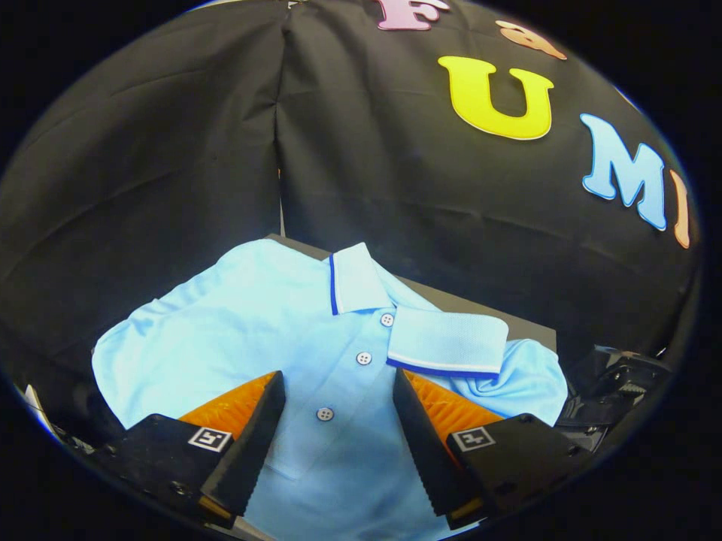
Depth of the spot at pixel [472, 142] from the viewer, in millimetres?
~518mm.
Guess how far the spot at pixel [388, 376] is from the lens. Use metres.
~0.14m.
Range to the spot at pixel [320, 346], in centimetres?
~16cm.
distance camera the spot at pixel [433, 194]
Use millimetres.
~641mm.
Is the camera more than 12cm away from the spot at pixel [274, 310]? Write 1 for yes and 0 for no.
1
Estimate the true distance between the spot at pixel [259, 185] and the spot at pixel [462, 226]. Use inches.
~23in.
